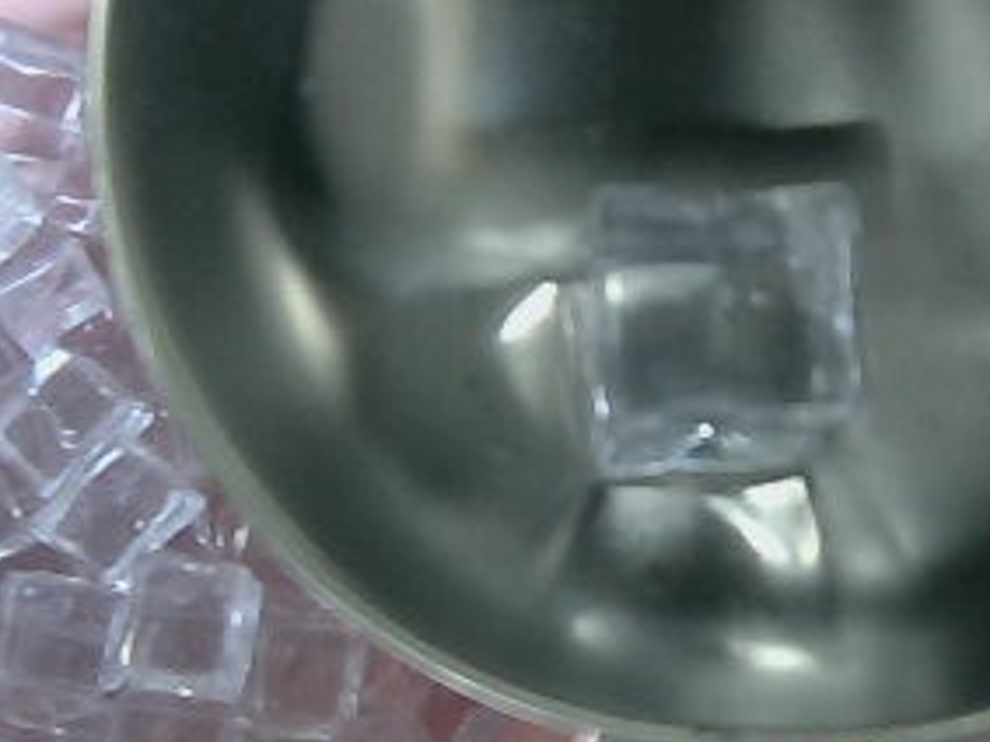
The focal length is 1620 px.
grip width for the ice at pixel x=711, y=323: 23 millimetres.
camera range to the ice at pixel x=711, y=323: 132 millimetres.
